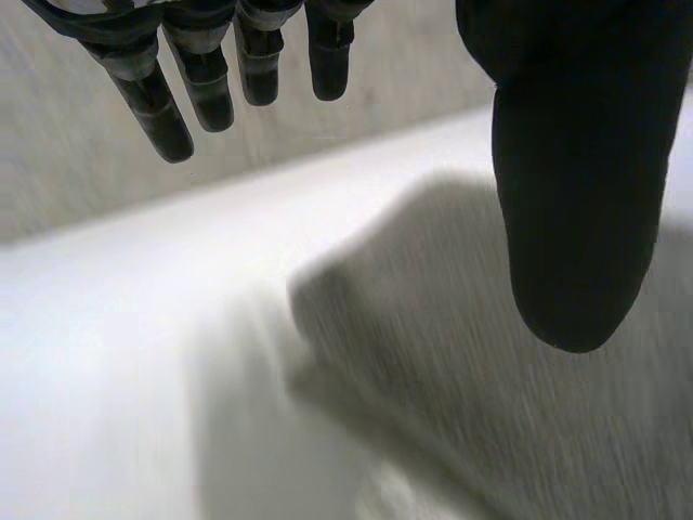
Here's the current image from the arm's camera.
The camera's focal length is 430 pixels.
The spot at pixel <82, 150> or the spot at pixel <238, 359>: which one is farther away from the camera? The spot at pixel <82, 150>, it's more distant.
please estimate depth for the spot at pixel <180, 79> I'd estimate 0.590 metres.
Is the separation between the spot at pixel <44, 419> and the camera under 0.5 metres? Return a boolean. true
